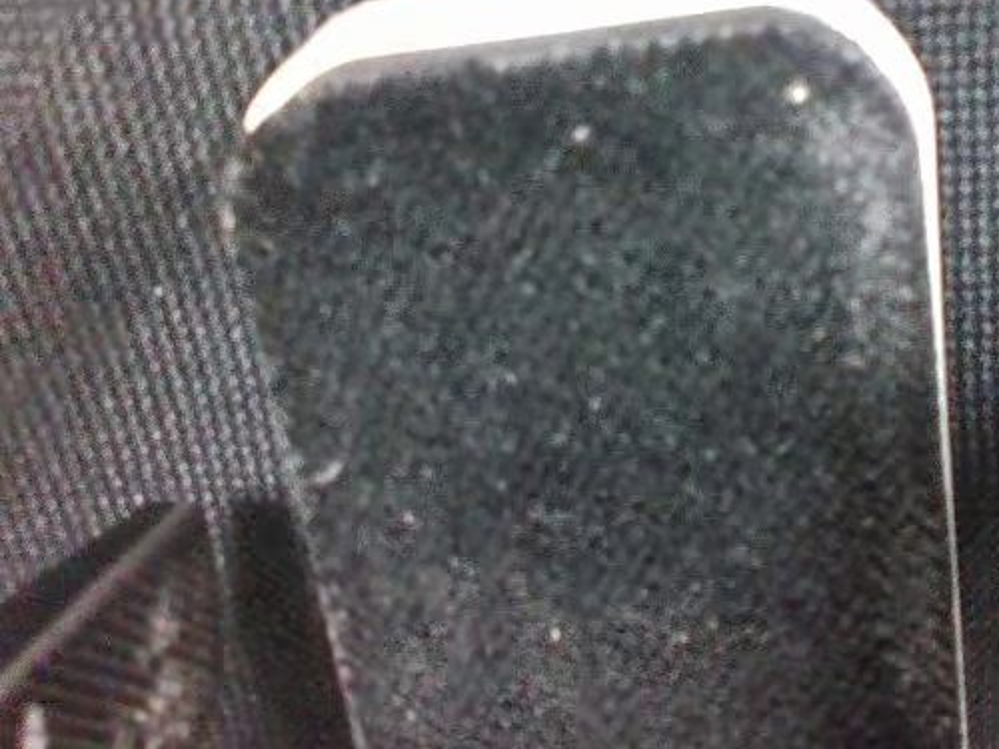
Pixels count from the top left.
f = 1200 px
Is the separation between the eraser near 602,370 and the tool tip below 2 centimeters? No.
